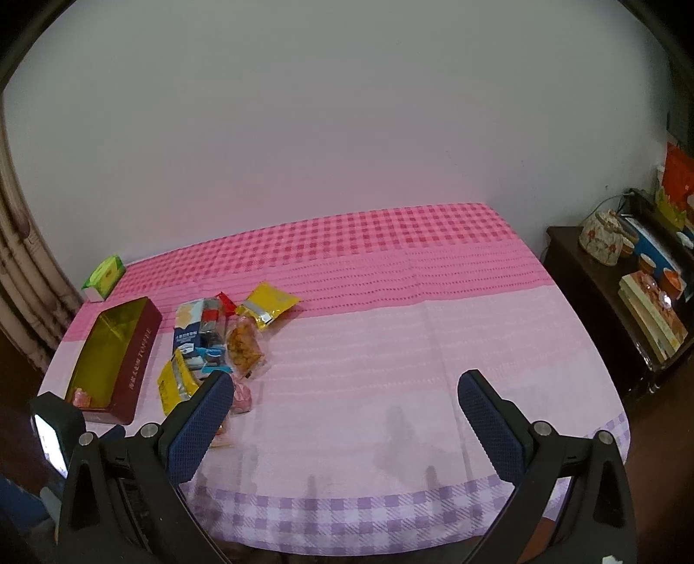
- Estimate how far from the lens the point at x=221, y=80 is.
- 35.8cm
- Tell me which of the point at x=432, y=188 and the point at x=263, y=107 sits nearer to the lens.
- the point at x=263, y=107
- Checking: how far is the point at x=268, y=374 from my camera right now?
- 31.7cm
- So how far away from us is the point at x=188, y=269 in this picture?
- 53.3cm
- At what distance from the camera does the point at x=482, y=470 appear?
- 19.4cm
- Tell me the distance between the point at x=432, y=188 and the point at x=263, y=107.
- 40.4cm
